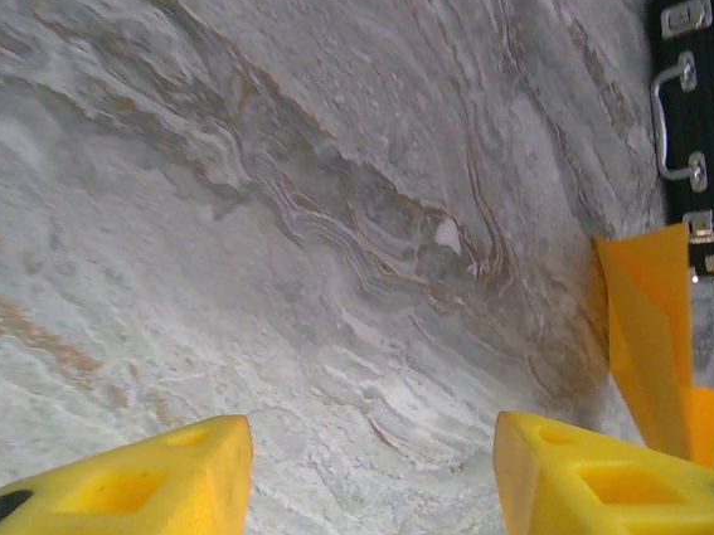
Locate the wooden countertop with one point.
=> I don't see any wooden countertop in this image.
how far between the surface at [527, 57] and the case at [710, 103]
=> 22.8 centimeters
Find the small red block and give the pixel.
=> This photo doesn't show any small red block.
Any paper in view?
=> Yes
